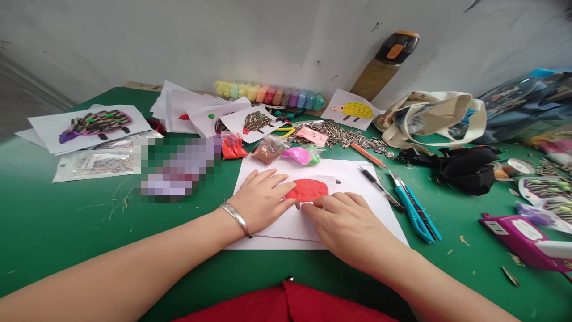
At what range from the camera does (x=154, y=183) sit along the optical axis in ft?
0.771

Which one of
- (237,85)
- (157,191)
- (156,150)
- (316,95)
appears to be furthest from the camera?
(316,95)

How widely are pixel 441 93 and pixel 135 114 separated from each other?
697mm

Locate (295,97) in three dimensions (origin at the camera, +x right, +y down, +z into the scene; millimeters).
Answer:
(33, -244, 401)

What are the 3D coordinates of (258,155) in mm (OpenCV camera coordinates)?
(-55, -16, 289)

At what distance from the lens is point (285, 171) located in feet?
0.951

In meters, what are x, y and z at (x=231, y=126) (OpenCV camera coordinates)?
(-0.123, -0.107, 0.319)

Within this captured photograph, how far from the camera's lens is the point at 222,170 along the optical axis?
11.04 inches

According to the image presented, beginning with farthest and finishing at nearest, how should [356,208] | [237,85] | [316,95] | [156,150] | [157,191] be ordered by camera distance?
[316,95], [237,85], [156,150], [157,191], [356,208]

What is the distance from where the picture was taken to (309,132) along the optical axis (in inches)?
14.49

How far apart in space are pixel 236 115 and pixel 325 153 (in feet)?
0.803

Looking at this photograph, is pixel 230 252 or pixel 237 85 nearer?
pixel 230 252

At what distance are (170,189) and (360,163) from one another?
1.312 feet

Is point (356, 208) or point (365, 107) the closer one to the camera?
point (356, 208)

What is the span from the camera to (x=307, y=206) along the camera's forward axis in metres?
0.230

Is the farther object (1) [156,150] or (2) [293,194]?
(1) [156,150]

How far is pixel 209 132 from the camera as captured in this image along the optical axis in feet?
1.037

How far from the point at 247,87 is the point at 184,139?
0.249 metres

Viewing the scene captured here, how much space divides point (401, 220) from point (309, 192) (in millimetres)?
180

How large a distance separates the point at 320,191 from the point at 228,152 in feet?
0.697

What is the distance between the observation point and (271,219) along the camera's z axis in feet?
0.636

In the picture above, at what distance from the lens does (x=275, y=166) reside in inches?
11.60

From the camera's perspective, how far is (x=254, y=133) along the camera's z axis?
1.113 feet
